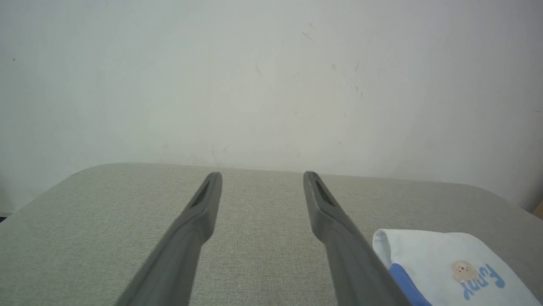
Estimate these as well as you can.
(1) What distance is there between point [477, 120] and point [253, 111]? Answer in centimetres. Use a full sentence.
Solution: The Euclidean distance from point [477, 120] to point [253, 111] measures 73 cm.
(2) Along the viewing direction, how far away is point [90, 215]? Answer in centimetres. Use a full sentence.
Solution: The range from the camera to point [90, 215] is 32 cm.
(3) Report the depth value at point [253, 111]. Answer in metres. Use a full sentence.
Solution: The distance between the lens and point [253, 111] is 0.61 m.
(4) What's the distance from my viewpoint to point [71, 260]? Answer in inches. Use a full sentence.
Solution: From the viewpoint of this photo, point [71, 260] is 10 in away.
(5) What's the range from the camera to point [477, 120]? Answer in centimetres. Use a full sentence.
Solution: Measured from the camera, point [477, 120] is 65 cm away.
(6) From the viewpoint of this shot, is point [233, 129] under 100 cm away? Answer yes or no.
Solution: yes
